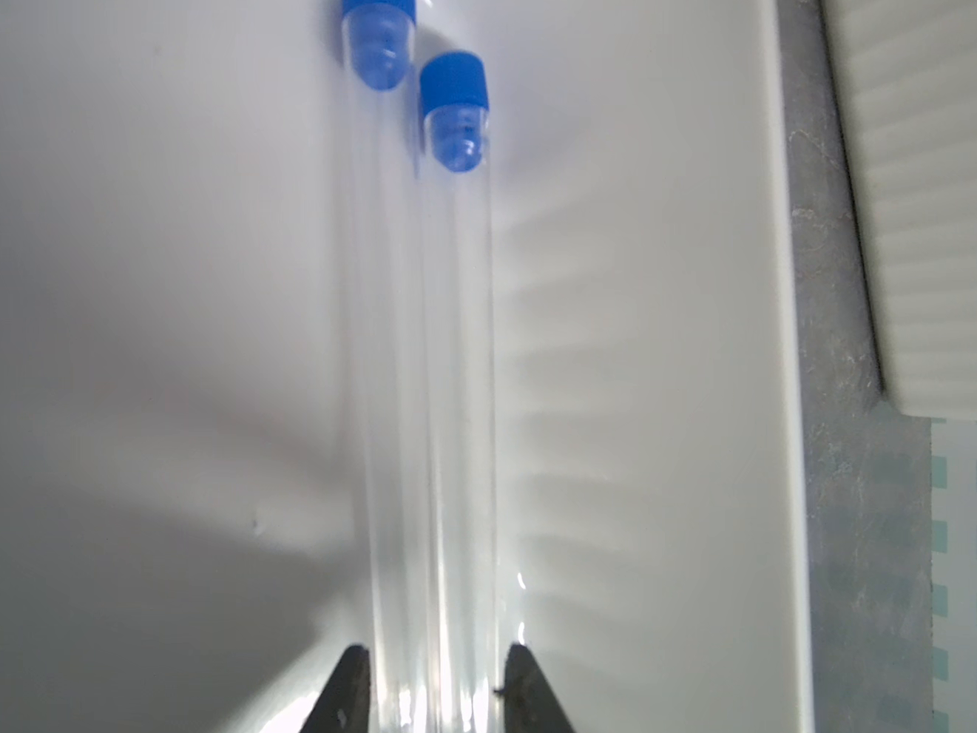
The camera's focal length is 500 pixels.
Query: Under 200 mm from my fingertips to the white plastic tray seen at (676,347)?
Result: yes
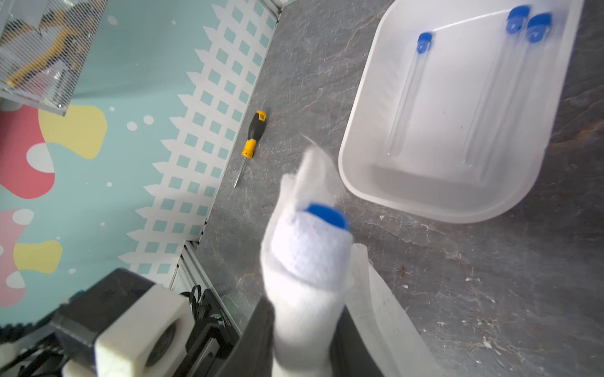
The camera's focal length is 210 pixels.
Query: Under 400 mm from my fingertips to the tray seen at (359,186)?
Result: yes
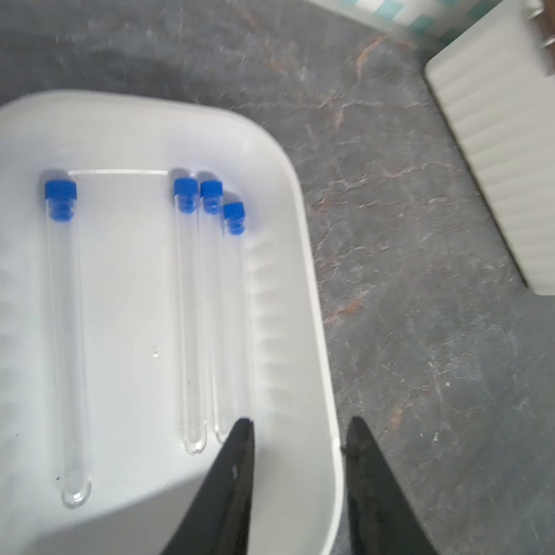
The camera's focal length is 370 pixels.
Query: Under 300 mm from my fingertips to the white tray seen at (130,129)?
Result: yes
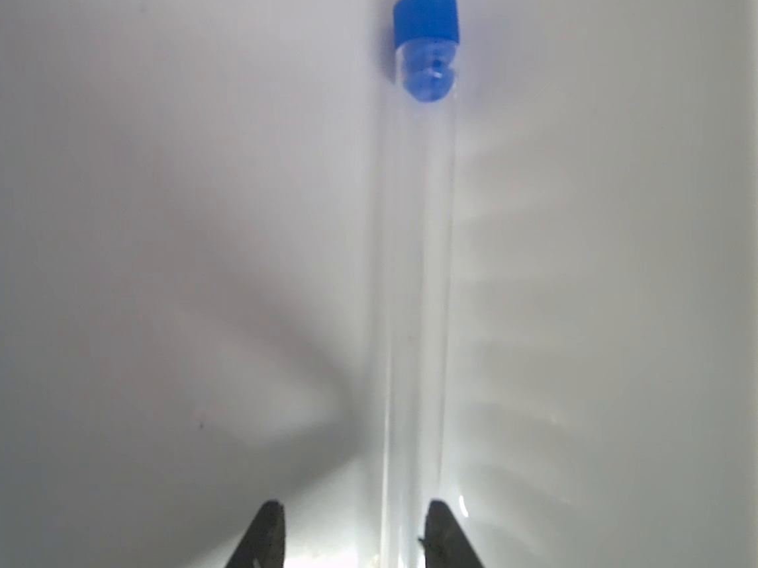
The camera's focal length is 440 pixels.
Query: Under 98 mm from my fingertips to the test tube seen at (416,304)?
Result: yes
